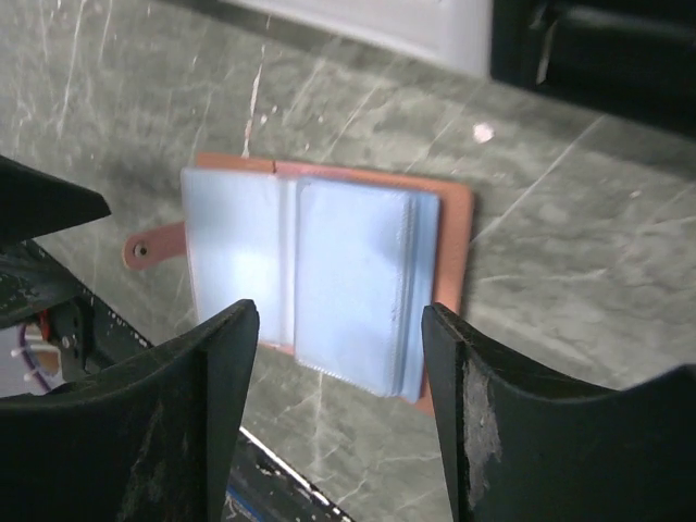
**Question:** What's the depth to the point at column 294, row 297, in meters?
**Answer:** 0.221

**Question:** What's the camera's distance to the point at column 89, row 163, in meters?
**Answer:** 0.315

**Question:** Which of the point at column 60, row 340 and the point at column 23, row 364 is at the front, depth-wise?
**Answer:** point at column 60, row 340

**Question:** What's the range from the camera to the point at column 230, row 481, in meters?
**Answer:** 0.308

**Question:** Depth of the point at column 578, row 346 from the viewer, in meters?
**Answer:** 0.159

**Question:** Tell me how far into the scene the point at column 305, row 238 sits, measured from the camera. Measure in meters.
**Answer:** 0.205

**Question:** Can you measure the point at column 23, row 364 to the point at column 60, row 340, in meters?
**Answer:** 0.118

